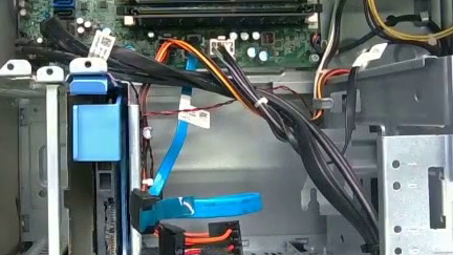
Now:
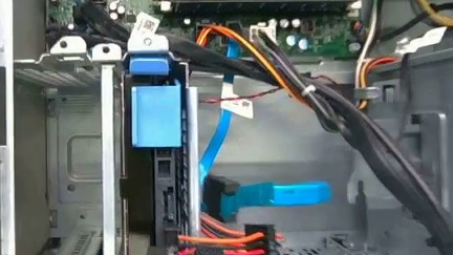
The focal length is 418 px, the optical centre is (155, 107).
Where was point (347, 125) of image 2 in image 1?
[295, 135]
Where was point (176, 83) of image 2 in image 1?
[117, 101]
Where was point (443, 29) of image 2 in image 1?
[384, 45]
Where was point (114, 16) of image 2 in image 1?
[81, 30]
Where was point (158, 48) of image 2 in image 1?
[98, 70]
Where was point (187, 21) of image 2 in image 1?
[150, 34]
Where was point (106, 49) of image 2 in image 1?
[50, 71]
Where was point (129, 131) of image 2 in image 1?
[71, 146]
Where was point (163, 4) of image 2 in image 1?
[126, 19]
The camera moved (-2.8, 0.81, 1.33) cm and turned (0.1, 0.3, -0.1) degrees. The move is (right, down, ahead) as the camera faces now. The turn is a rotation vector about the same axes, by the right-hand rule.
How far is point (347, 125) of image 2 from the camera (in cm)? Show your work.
In image 1: (295, 135)
Lens distortion: small
With the camera's turn undone = (295, 135) rotated by (-0.1, -0.3, 0.1) degrees = (293, 136)
Disparity in x = 293 - 347 = -54 px
Pixels from centre = 293 - 155 = 138 px
Depth = (focal length * move right - pixels from centre * move ahead) / disparity = (418 * (-2.8) - 138 * 1.33) / (-54) = (-1170.4 - 183.54) / (-54) = -1353.94 / (-54) = 25.1 cm
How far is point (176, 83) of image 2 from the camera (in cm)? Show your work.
In image 1: (117, 101)
Lens distortion: small
With the camera's turn undone = (117, 101) rotated by (-0.1, -0.3, 0.1) degrees = (115, 102)
Disparity in x = 115 - 176 = -61 px
Pixels from centre = 115 - 155 = -40 px
Depth = (focal length * move right - pixels from centre * move ahead) / disparity = (418 * (-2.8) - (-40) * 1.33) / (-61) = (-1170.4 - (-53.2)) / (-61) = -1117.2 / (-61) = 18.3 cm
